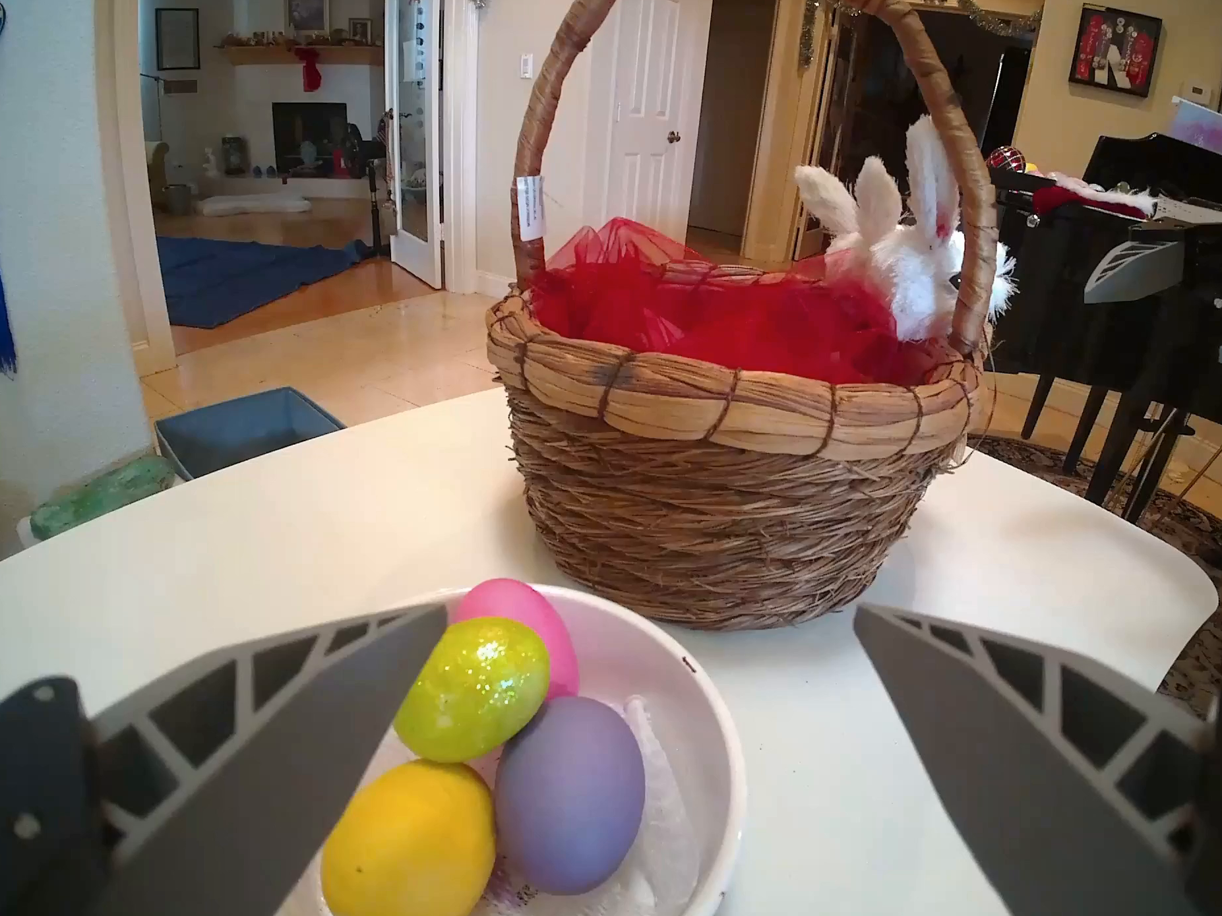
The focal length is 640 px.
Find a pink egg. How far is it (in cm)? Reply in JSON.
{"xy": [500, 598], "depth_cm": 20.4}
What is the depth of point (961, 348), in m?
0.297
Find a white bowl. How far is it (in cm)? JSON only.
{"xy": [629, 657], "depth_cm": 21.9}
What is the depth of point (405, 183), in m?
3.668
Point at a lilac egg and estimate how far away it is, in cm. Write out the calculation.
Location: (571, 775)
Endpoints: (570, 697), (570, 894)
Apparent span = 894 - 697 = 197 px
Actual span: about 4.9 cm
Distance from the camera = focal length * actual span / apparent span = 640 * 4.9 / 197 = 15.9 cm
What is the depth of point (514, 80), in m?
2.968
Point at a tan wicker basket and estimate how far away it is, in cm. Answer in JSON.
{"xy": [705, 494], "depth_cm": 24.6}
